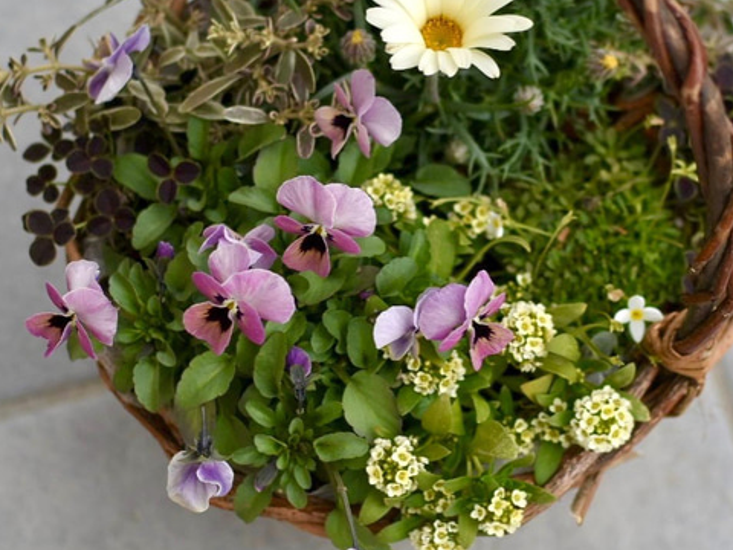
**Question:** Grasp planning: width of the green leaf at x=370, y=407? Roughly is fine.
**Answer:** 2 cm

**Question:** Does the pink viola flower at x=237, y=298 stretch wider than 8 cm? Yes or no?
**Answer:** No

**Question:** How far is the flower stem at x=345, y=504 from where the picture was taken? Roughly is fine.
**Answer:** 62 cm

